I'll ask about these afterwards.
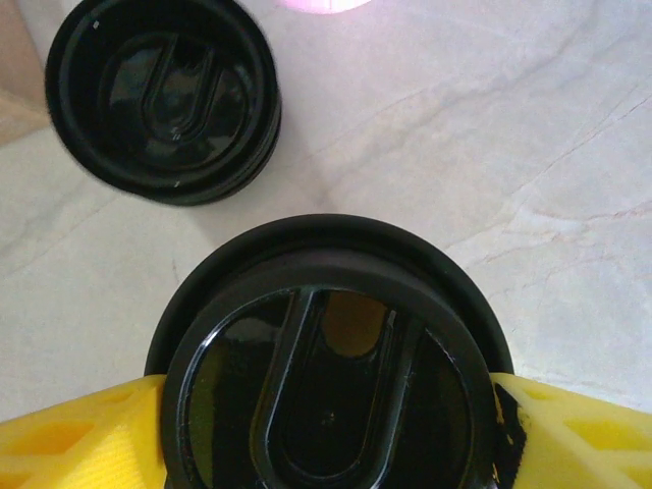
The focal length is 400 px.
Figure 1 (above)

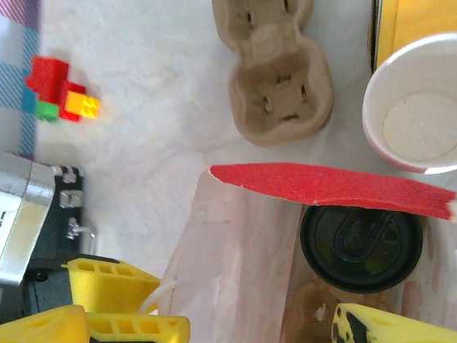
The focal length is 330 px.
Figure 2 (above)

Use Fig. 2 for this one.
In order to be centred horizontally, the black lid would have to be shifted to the left.
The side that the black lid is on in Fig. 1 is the left.
